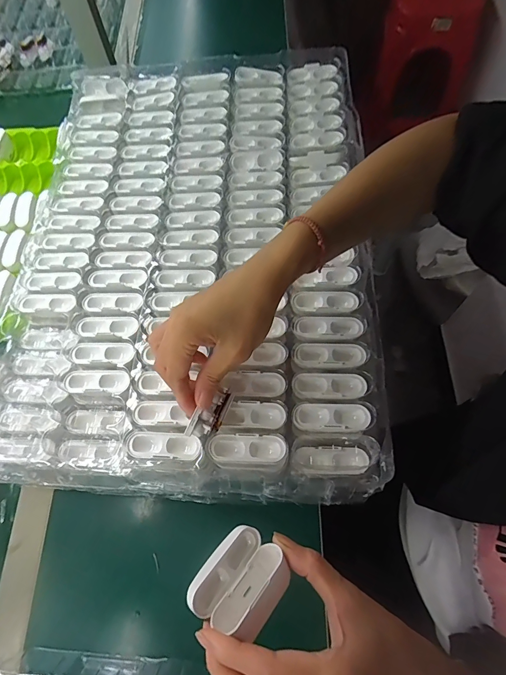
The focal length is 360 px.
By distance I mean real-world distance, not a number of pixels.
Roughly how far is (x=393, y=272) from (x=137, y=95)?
0.901 meters

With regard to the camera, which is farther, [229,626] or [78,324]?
[78,324]

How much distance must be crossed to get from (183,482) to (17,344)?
0.806 ft

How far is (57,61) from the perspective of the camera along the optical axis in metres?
0.778

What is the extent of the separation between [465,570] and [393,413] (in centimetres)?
80.9

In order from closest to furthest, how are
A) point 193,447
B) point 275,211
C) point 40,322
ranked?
point 193,447
point 40,322
point 275,211

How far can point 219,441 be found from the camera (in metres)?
0.306

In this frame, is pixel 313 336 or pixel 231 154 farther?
pixel 231 154

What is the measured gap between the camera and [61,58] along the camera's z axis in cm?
77.7

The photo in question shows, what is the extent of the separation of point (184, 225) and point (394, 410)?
37.74 inches

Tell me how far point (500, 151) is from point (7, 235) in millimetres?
592

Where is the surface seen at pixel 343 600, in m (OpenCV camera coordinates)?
(0.060, 0.175, 0.216)

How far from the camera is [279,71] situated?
0.563 meters

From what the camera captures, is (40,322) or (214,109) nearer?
(40,322)

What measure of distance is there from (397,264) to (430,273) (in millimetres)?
117

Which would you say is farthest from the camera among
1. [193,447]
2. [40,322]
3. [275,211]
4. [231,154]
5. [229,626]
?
[231,154]

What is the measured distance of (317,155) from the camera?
0.493 metres

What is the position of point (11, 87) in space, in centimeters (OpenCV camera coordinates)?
(-47.8, -48.1, 75.8)

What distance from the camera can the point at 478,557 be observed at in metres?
0.289

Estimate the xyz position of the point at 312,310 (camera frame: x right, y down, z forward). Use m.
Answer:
(0.060, -0.023, 0.374)

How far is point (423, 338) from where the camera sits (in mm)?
1210

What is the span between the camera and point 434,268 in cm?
110.2

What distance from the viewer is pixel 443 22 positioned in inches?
53.13
